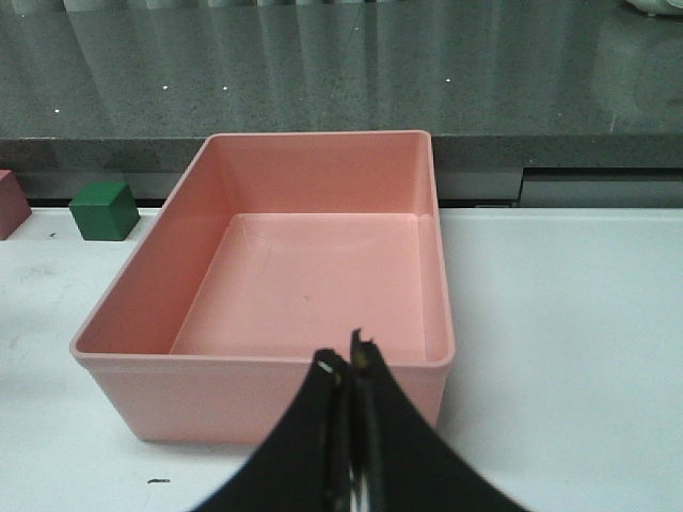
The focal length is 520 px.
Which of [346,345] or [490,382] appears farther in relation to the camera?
[346,345]

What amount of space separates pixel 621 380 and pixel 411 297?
18.1 centimetres

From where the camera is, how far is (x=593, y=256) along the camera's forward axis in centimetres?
53.1

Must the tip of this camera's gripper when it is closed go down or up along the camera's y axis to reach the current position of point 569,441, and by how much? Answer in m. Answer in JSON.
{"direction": "down", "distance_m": 0.107}

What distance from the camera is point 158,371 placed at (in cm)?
32.8

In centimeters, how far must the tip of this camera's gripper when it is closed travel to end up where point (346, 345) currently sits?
33.9

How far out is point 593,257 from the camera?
529mm

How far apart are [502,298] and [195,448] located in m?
0.294

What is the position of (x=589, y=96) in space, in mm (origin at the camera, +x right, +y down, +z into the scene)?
(293, -171, 618)

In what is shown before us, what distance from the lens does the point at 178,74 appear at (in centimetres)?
76.6

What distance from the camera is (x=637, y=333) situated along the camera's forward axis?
0.448 metres

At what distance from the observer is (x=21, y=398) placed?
432 millimetres

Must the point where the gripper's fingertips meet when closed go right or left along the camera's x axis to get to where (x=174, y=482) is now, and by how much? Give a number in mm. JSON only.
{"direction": "left", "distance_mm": 116}

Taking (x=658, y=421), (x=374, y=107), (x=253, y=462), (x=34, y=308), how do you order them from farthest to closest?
(x=374, y=107), (x=34, y=308), (x=658, y=421), (x=253, y=462)

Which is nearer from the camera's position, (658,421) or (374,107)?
(658,421)

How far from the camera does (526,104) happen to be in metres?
0.611

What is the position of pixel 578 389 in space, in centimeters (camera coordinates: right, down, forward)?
(18.4, 11.2, 40.6)

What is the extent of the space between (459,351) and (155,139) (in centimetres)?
40.1

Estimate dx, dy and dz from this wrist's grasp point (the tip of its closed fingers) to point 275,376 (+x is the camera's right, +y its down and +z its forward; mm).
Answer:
(-41, 49, 205)

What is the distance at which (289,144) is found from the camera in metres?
0.563

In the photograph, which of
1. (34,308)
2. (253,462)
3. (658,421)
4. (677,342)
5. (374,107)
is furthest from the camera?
(374,107)

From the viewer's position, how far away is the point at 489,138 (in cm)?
55.5

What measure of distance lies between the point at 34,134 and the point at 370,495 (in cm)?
67.7

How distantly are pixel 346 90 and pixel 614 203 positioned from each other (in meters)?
0.348

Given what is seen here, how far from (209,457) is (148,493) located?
4.4 centimetres

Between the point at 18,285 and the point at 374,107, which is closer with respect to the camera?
the point at 18,285

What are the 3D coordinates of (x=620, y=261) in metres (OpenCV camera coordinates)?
(0.278, 0.018, 0.523)
